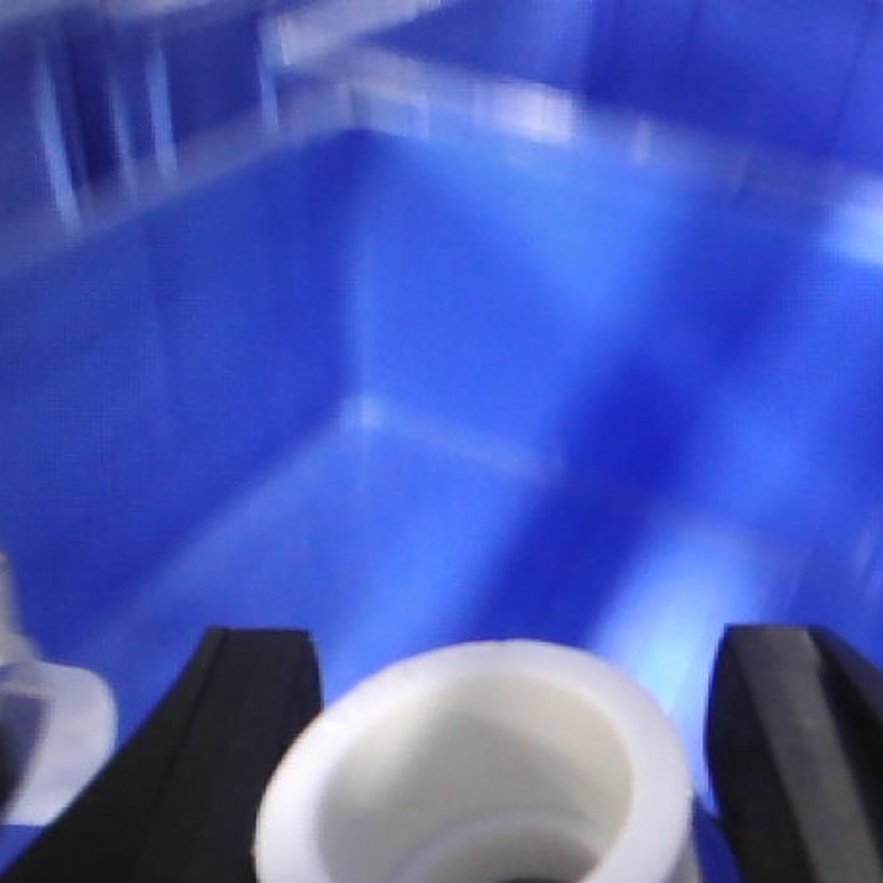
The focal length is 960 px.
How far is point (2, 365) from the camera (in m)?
0.288
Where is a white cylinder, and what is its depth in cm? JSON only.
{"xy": [486, 784], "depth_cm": 10.3}
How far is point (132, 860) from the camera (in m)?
0.072
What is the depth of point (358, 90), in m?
0.419
